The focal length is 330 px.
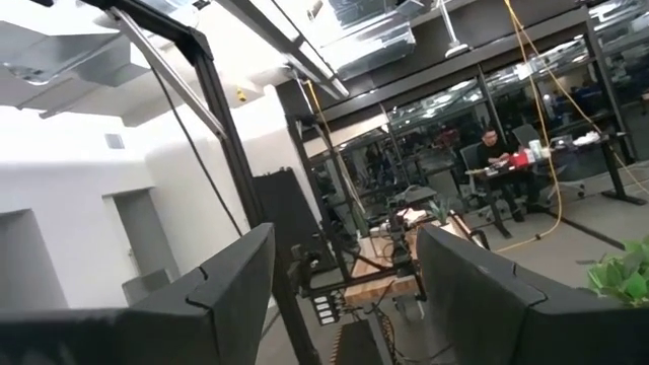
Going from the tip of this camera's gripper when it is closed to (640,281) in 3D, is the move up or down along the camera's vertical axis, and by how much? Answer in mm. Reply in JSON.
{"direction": "down", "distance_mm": 111}

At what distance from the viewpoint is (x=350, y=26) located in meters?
2.931

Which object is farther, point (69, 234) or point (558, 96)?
point (558, 96)

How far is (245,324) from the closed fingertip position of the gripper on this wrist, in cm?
4.6

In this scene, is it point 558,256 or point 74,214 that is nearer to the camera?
point 558,256

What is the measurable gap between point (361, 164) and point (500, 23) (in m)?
2.739

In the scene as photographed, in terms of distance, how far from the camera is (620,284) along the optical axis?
43.7 cm

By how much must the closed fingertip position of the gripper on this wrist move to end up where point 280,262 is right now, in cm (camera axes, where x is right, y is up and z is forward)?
(-10.5, -16.5, 63.0)

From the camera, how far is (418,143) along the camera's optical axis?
496.9 cm

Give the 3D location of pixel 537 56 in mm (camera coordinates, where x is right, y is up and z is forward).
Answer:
(2920, 1676, 4419)

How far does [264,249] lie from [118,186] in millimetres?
4944

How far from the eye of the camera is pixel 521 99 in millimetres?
4524

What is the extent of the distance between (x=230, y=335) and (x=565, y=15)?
5.692 m

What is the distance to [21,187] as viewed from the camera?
3.218 metres

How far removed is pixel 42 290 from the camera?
3.207 meters

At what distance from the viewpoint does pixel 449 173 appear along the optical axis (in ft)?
16.030

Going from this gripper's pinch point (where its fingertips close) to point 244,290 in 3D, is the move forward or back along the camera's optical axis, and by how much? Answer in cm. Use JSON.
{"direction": "back", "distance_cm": 3.5}

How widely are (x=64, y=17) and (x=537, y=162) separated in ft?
15.488

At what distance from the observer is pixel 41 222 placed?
3266 mm

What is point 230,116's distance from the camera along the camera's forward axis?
73.0cm

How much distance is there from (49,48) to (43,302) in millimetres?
2686

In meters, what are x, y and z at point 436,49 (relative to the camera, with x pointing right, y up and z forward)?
(1.662, 1.905, 4.775)

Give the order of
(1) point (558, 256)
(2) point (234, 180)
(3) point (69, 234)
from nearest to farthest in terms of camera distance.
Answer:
(2) point (234, 180)
(1) point (558, 256)
(3) point (69, 234)

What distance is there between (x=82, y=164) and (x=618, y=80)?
6768 mm

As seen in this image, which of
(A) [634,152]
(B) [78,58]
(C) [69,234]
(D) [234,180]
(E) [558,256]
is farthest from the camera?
(A) [634,152]

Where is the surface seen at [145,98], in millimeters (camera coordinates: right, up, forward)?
(-2292, 1053, 4247)

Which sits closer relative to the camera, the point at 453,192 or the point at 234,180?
the point at 234,180
